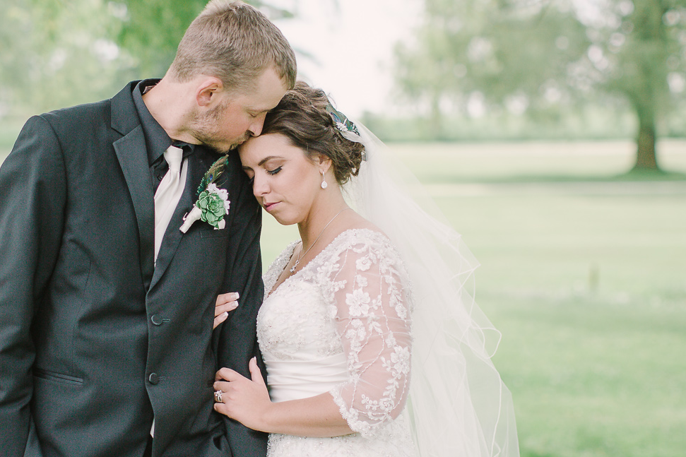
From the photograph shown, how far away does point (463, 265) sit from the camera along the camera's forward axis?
3377 millimetres

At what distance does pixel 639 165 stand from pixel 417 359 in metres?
43.3

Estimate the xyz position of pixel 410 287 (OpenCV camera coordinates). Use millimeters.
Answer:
(221, 201, 3048)

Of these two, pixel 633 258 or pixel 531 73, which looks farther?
pixel 531 73

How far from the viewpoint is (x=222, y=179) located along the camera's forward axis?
2.77 metres

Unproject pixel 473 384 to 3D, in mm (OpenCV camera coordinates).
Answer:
(500, 613, 3526)

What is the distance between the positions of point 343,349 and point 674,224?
26.6m

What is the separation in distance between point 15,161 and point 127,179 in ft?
1.08

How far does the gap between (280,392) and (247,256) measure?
48cm

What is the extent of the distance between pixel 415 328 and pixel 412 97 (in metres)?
32.0

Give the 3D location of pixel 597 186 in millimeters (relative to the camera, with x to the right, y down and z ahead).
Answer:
(11261, -1908, 41456)

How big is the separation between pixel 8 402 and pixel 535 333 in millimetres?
10440

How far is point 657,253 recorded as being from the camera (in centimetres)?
2174

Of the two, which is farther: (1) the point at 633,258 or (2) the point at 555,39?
(2) the point at 555,39

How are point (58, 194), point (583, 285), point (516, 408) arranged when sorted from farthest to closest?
point (583, 285) > point (516, 408) > point (58, 194)

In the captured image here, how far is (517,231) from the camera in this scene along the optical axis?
26895 millimetres

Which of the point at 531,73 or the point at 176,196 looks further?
the point at 531,73

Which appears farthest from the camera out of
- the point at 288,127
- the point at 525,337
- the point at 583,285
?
the point at 583,285

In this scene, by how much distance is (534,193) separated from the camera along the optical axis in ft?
130

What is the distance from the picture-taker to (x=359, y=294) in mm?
2824

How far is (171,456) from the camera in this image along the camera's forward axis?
8.26 ft

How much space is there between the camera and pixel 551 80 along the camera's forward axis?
36.8 m

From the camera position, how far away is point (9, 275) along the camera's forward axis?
2.32m
